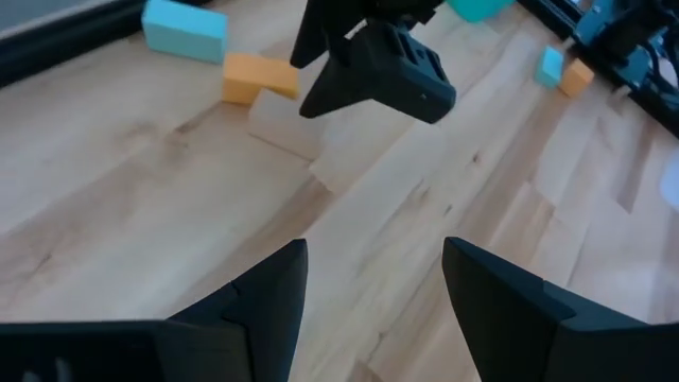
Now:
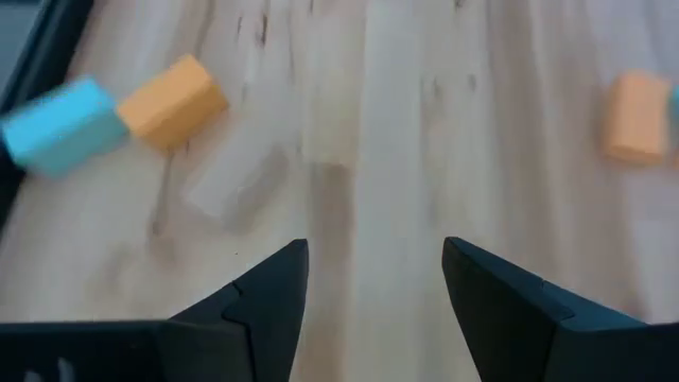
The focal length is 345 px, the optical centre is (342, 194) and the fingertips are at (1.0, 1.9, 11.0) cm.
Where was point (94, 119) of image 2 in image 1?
[207, 37]
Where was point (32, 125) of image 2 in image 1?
[170, 11]
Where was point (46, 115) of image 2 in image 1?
[183, 12]
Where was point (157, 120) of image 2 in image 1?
[243, 76]
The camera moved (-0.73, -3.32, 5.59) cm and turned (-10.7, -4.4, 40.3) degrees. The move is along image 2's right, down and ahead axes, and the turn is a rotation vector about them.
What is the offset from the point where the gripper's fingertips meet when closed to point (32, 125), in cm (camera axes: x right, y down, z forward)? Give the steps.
Same point in image 1: (170, 11)
Lens distortion: small
Corrected for the turn = (170, 11) rotated by (10.7, 4.4, -40.3) degrees = (87, 96)
Disparity in x = 87 − 32 = 55 px
Pixels from centre = 87 − 342 = -255 px
Depth = (focal length × move right − pixels from centre × move ahead) / disparity = (345 × (-0.73) − (-255) × 5.59) / 55 = (-251.85 − (-1425.45)) / 55 = 1173.6 / 55 = 21.3 cm
Right of the camera ≈ -19.4 cm
Down from the camera ≈ -4.4 cm
Offset = (right, down, depth) − fingertips = (-19.4, -4.4, 21.3) − (1.0, 1.9, 11.0) = (-20.4, -6.3, 10.3) cm
Would the fingertips close on that exact spot? no
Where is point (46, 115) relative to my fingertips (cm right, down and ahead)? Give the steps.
Same point in image 1: (183, 12)
Lens distortion: small
Corrected for the turn = (183, 12) rotated by (10.7, 4.4, -40.3) degrees = (97, 88)
Disparity in x = 97 − 46 = 51 px
Pixels from centre = 97 − 342 = -245 px
Depth = (focal length × move right − pixels from centre × move ahead) / disparity = (345 × (-0.73) − (-245) × 5.59) / 51 = (-251.85 − (-1369.55)) / 51 = 1117.7 / 51 = 21.9 cm
Right of the camera ≈ -19.1 cm
Down from the camera ≈ -5.2 cm
Offset = (right, down, depth) − fingertips = (-19.1, -5.2, 21.9) − (1.0, 1.9, 11.0) = (-20.1, -7.1, 10.9) cm
Would the fingertips close on that exact spot? no
